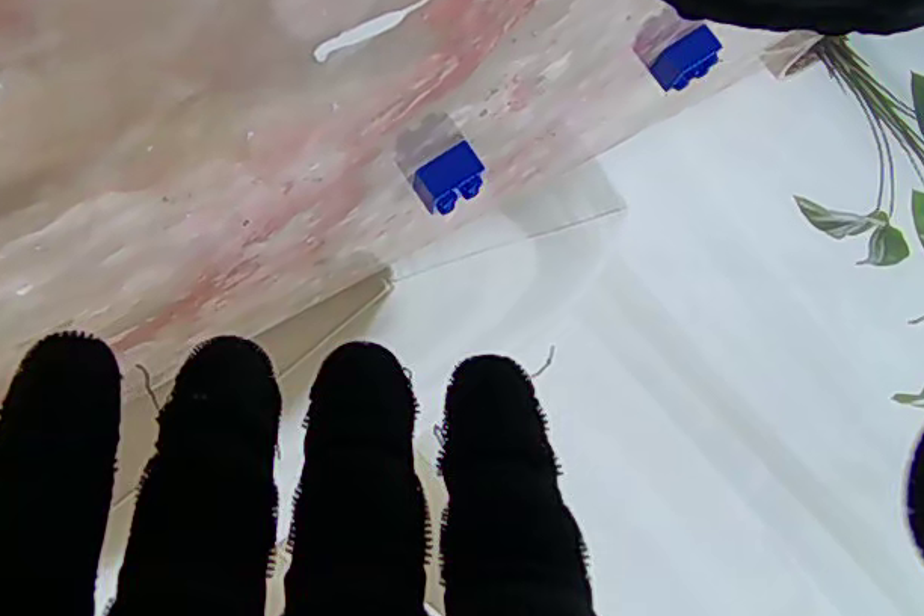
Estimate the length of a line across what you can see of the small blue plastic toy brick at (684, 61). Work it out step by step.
True size ≈ 4.3 cm
Opposite edges: (657, 80), (717, 40)
Apparent size = √((717 - 657)² + (80 - 40)²) = 72 px
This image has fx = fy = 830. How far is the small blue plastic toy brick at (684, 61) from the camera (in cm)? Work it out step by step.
Depth = focal length · true size / apparent size = 830 · 4.3 / 72 = 49.6 cm
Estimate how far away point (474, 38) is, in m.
0.302
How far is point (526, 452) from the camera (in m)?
0.113
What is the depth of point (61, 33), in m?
0.171
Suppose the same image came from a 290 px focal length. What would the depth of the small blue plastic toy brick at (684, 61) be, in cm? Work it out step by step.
Depth = focal length · true size / apparent size = 290 · 4.3 / 72 = 17.3 cm
